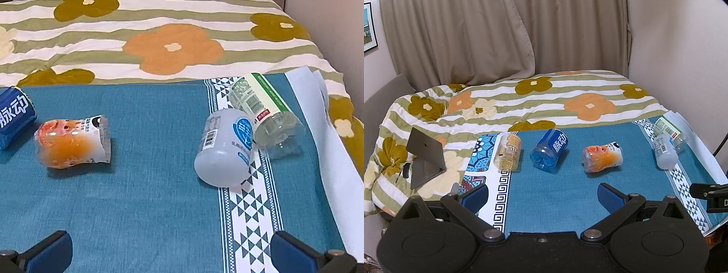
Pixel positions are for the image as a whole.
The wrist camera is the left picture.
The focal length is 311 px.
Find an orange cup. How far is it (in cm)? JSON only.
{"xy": [73, 142], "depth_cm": 33.6}
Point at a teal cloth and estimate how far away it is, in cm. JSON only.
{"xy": [148, 196], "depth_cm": 35.2}
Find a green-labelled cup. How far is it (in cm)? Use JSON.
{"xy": [264, 115], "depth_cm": 35.5}
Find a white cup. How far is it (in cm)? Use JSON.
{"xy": [224, 146], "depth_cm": 31.9}
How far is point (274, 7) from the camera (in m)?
1.10
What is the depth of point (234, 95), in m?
0.40
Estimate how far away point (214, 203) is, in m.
0.34
